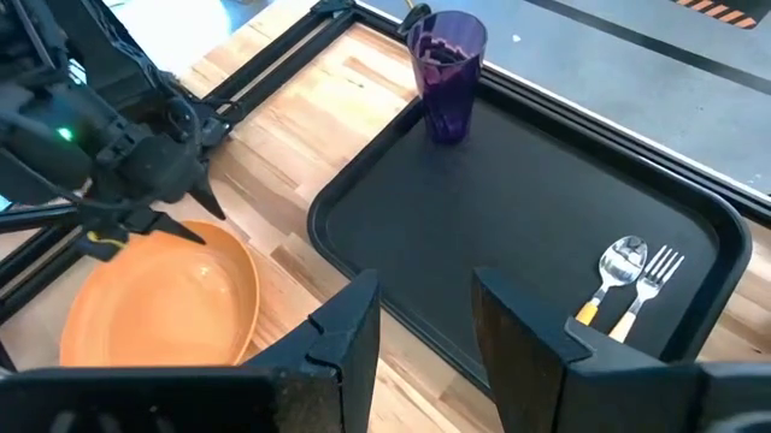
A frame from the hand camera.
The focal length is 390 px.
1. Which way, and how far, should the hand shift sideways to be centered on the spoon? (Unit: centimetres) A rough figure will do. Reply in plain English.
Estimate: 24 centimeters to the right.
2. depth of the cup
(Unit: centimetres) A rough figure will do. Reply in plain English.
About 44 centimeters from the camera.
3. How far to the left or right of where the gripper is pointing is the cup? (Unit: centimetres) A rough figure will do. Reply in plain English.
Something like 5 centimeters to the right.
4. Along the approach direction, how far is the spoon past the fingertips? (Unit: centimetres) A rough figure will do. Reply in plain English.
30 centimeters more.
